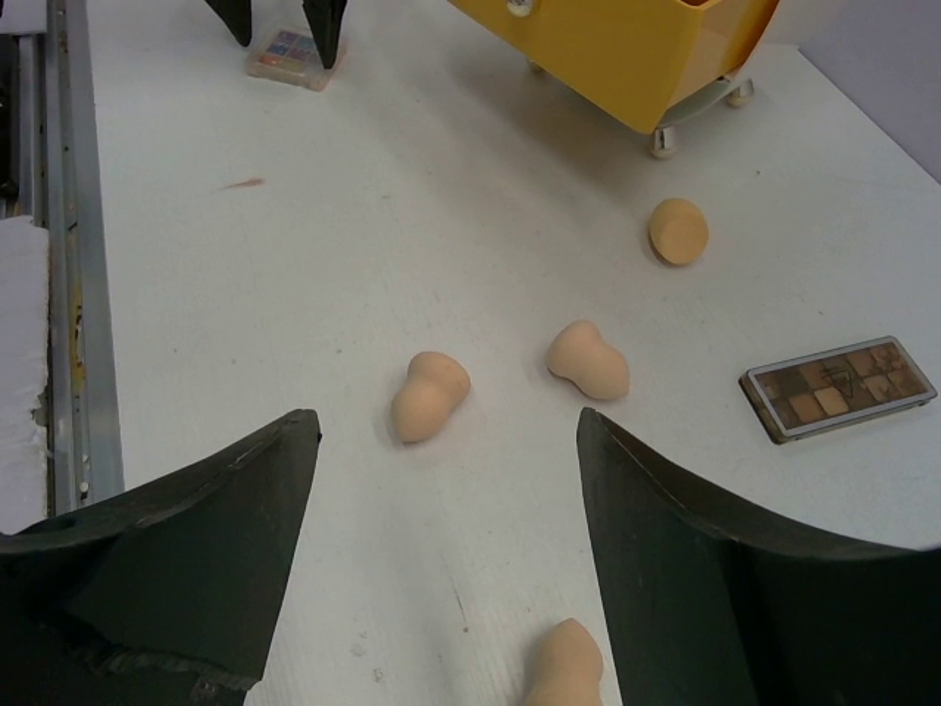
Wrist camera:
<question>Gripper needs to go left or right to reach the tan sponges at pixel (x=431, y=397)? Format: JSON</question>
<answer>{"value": "left"}</answer>
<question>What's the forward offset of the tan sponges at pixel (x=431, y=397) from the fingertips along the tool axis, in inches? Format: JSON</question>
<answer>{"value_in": 4.4}</answer>
